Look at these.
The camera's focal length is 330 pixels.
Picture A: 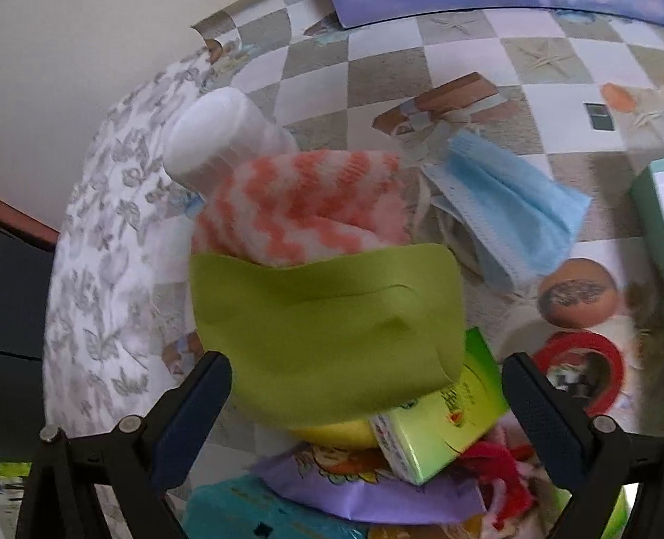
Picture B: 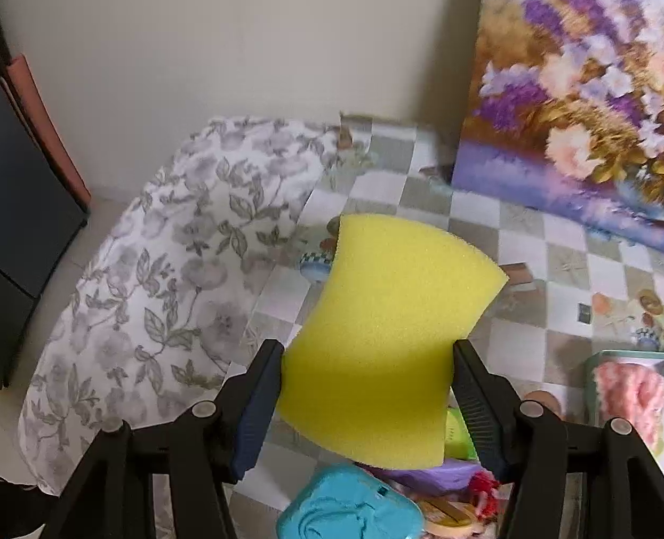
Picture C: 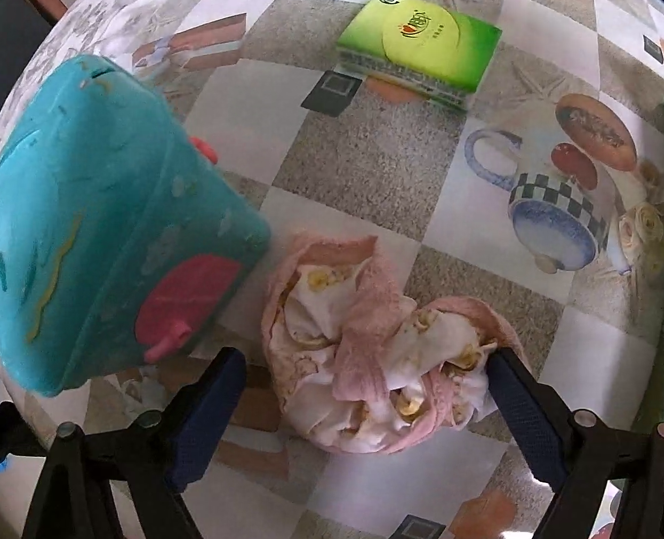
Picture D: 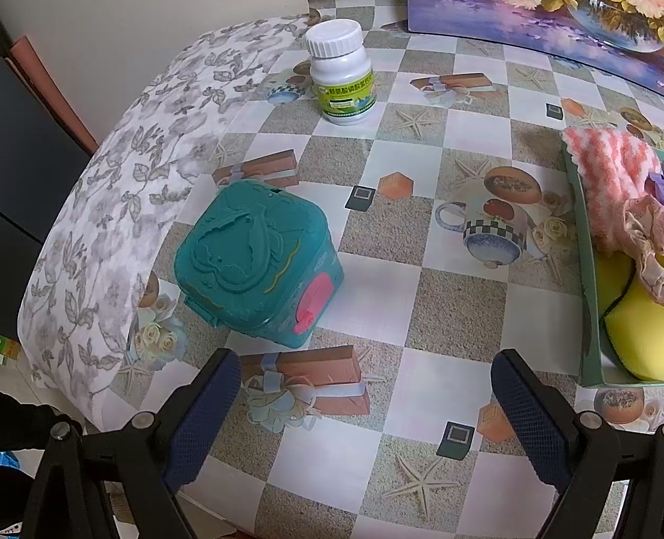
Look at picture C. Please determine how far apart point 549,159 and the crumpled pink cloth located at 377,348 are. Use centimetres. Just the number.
11.1
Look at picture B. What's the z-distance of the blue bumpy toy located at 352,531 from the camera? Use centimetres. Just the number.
15.9
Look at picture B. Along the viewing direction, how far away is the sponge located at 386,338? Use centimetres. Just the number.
11.9
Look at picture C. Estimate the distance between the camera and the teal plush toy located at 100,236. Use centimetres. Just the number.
4.9
